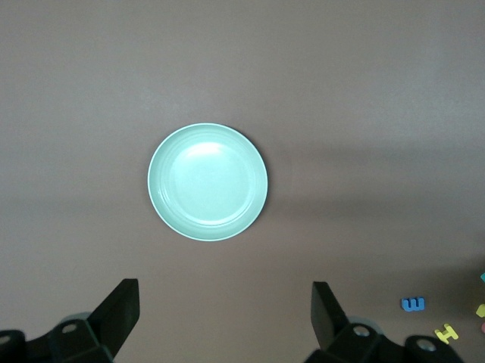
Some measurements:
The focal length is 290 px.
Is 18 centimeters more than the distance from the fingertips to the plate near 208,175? No.
